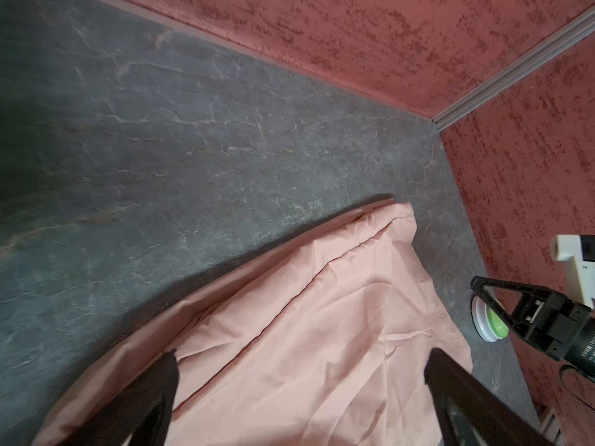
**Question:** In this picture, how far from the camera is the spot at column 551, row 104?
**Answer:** 558 mm

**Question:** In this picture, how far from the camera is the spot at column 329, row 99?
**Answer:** 477 mm

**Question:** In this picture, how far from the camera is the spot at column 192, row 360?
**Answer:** 194 mm

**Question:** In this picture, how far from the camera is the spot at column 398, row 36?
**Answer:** 455 mm

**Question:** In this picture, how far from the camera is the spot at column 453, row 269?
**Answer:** 530 mm

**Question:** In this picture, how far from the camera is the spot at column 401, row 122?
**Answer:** 600 mm

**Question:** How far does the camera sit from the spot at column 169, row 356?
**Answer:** 91 mm

